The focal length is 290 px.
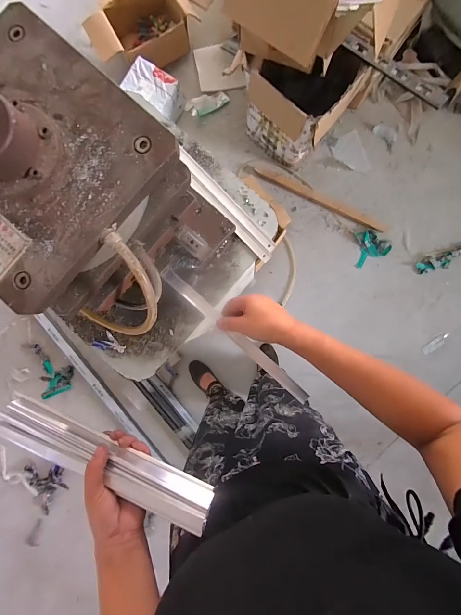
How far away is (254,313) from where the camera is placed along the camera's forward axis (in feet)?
1.312

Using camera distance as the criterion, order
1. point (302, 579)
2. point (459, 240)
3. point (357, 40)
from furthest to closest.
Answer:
point (459, 240) > point (357, 40) > point (302, 579)

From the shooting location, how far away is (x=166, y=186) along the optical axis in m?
0.326

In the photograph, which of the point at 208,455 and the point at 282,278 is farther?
the point at 282,278

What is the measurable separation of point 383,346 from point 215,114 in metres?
1.402

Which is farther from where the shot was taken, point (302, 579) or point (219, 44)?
point (219, 44)

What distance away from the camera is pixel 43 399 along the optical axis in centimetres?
139.8

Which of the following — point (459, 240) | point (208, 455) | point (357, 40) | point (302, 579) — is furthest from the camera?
point (459, 240)

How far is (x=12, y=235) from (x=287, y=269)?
1.241 metres

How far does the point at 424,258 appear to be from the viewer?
4.519ft

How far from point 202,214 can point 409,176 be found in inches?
53.46

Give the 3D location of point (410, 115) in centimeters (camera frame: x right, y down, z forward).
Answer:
(85.5, -91.0, 138.3)

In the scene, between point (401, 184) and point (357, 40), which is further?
point (401, 184)

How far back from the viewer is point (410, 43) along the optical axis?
1284 mm

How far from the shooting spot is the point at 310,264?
4.661ft

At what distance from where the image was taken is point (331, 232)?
4.638ft

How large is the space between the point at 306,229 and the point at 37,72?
1267 mm

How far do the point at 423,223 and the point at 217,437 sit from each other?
136.2 centimetres

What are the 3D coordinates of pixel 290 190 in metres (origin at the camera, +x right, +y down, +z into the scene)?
(0.291, -0.565, 1.407)

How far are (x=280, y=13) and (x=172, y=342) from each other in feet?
3.078

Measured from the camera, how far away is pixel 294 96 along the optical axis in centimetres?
117.5

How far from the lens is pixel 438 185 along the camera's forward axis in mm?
1391

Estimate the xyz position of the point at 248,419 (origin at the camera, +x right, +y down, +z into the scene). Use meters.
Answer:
(0.044, 0.271, 0.704)
